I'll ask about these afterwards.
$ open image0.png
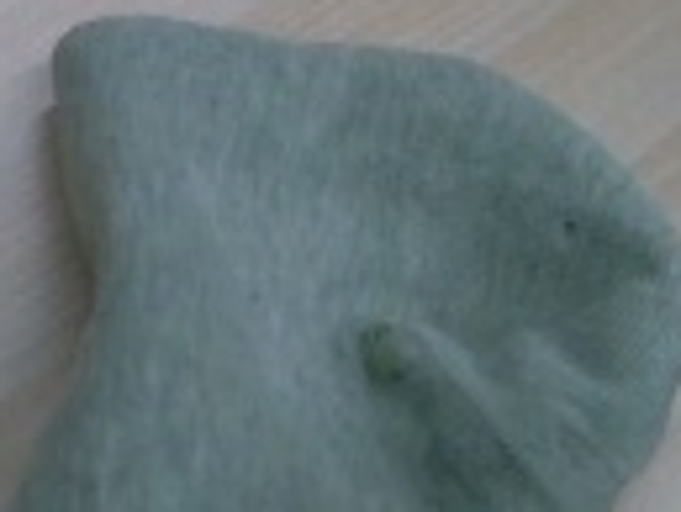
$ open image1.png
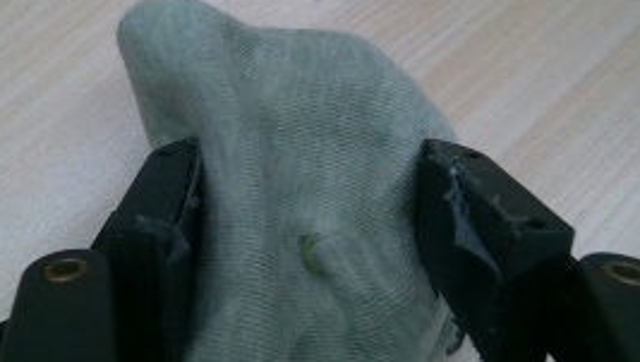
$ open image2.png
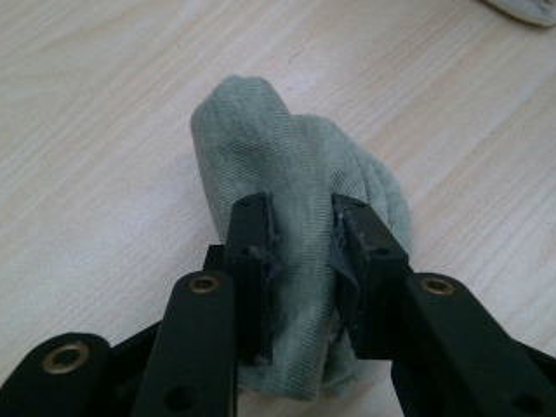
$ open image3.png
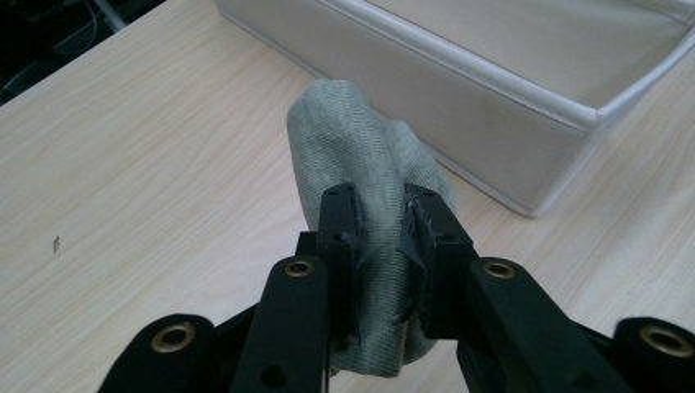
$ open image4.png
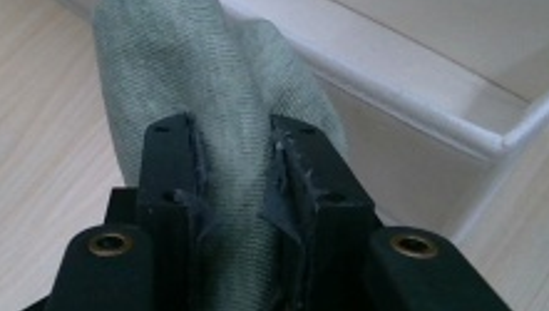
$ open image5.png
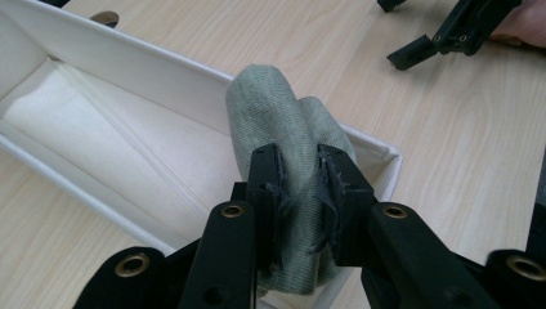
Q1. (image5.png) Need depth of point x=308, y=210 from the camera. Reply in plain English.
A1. The distance between the lens and point x=308, y=210 is 9 cm.

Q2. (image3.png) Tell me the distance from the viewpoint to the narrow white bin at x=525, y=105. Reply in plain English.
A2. The distance from the camera to the narrow white bin at x=525, y=105 is 18 cm.

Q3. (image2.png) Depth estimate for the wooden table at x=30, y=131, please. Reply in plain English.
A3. The distance between the lens and the wooden table at x=30, y=131 is 14 cm.

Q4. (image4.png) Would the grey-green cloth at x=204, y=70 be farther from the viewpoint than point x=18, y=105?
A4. no

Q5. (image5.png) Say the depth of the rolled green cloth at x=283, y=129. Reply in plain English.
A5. The camera depth at the rolled green cloth at x=283, y=129 is 11 cm.

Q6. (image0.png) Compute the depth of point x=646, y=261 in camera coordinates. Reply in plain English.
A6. The estimated depth of point x=646, y=261 from the camera is 15 cm.

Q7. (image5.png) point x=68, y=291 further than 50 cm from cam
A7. no

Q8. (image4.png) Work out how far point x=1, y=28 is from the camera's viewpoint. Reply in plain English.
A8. Along the camera's viewing axis, point x=1, y=28 is 37 cm out.

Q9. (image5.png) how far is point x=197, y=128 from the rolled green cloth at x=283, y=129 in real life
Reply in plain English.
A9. Taking depth into account, the rolled green cloth at x=283, y=129 and point x=197, y=128 are 18 cm apart.

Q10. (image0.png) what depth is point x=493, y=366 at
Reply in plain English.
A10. Relative to the camera, point x=493, y=366 sits at a depth of 15 cm.

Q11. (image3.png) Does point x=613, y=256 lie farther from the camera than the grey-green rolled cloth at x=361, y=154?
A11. yes

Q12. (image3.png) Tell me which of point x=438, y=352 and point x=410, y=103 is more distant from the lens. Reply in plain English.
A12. Comparing how far point x=438, y=352 and point x=410, y=103 are from the camera, the farther is point x=410, y=103.

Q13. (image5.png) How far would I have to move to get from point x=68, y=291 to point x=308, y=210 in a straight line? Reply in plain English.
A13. The Euclidean distance from point x=68, y=291 to point x=308, y=210 measures 24 cm.

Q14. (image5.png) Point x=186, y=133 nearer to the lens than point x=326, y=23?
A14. yes

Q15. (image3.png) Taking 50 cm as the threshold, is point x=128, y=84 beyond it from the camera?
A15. no

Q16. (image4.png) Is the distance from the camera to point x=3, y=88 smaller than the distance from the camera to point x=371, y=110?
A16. no

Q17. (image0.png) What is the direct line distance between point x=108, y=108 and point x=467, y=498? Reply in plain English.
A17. Straight-line distance, point x=108, y=108 to point x=467, y=498: 7 cm.

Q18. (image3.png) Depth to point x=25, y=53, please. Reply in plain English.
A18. The picture puts point x=25, y=53 at a depth of 148 cm.

